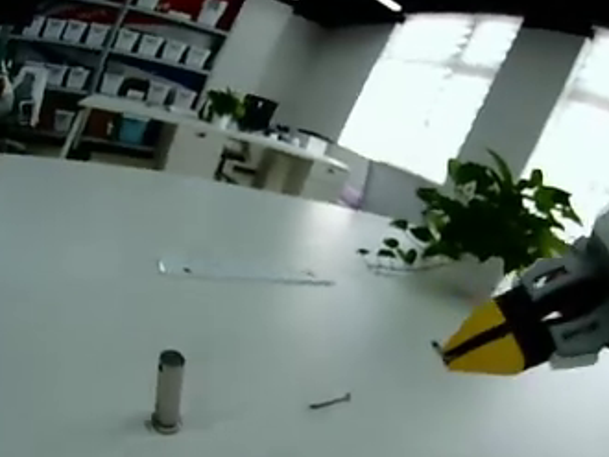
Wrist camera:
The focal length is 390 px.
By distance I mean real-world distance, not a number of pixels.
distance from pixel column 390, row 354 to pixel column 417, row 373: 4.6 centimeters
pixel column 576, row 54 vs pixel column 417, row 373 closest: Pixel column 417, row 373
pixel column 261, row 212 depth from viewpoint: 94.3 centimeters
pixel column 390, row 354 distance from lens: 48.3 centimeters
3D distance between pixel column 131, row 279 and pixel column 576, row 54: 312.2 centimeters
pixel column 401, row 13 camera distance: 411.5 centimeters
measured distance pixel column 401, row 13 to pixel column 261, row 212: 423.1 centimeters
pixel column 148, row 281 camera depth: 47.0 centimeters
